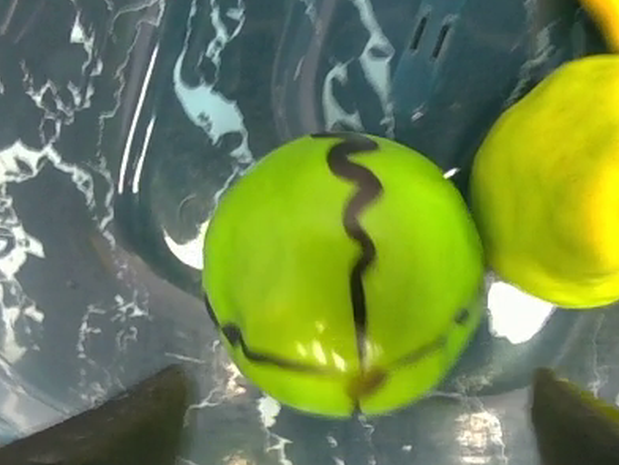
1. Sweeping a ruler's edge top-to-bottom across the picture, which object does it meet first, the green apple at pixel <603, 174> or the bumpy green fruit at pixel <343, 279>?
the green apple
2. Which side of the bumpy green fruit at pixel <343, 279> needs a block so the green apple at pixel <603, 174> can't slide sideways into it, right or left, from the camera's view?
right
3. Which side of the bumpy green fruit at pixel <343, 279>, left or right from the camera's view, can a gripper come in from sideways with no risk of bumping the green apple at pixel <603, 174>?
left
